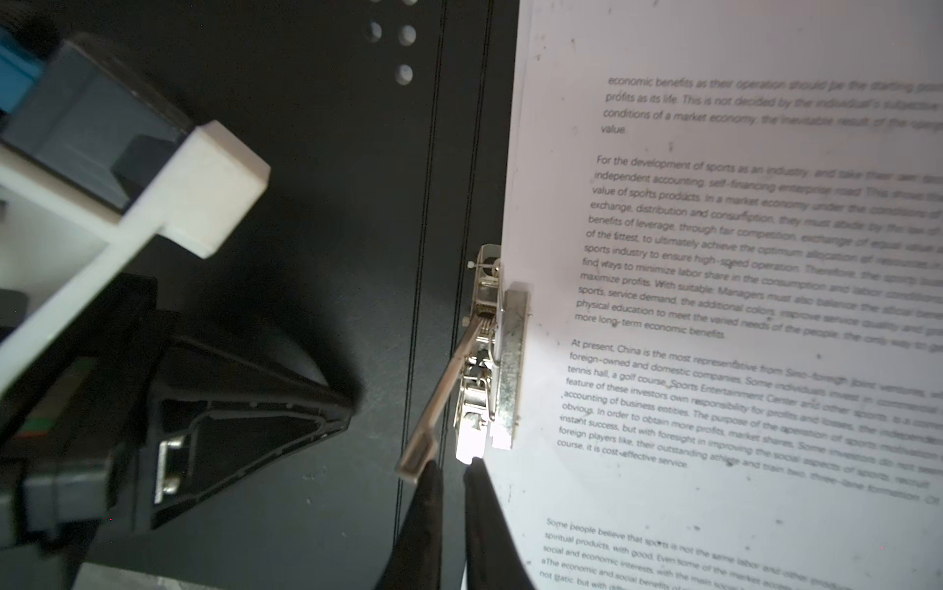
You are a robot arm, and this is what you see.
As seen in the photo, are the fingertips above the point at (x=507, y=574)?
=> yes
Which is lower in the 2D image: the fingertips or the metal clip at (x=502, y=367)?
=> the fingertips
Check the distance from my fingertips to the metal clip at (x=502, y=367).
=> 6.3 centimeters
